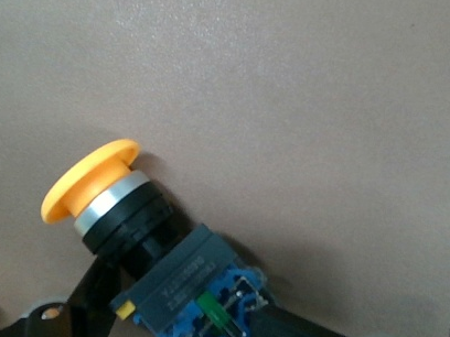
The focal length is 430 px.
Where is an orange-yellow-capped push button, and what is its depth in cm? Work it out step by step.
Position in the image: (105, 165)
Endpoints: (43, 217), (135, 142)
Size in pixels = sqrt((135 - 43)**2 + (217 - 142)**2) = 119 px
True size ~ 3.9 cm
Distance = focal length * true size / size in pixels = 430 * 3.9 / 119 = 14.1 cm
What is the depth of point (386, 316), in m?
0.152
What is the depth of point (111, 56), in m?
0.166
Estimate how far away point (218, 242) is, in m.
0.136
